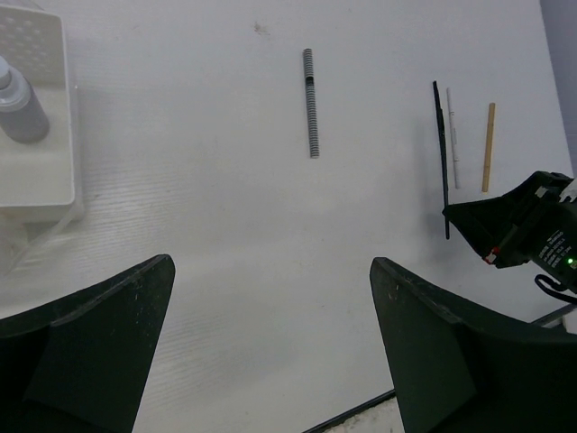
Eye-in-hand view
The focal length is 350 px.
Is the small grey bottle located at (18,108) lost if only the right half of the frame is kept?
Options: yes | no
=> yes
To reach the white perforated plastic tray located at (37,172) from the image centre, should the gripper move towards or away from the image's right edge?
Options: towards | away from
=> away from
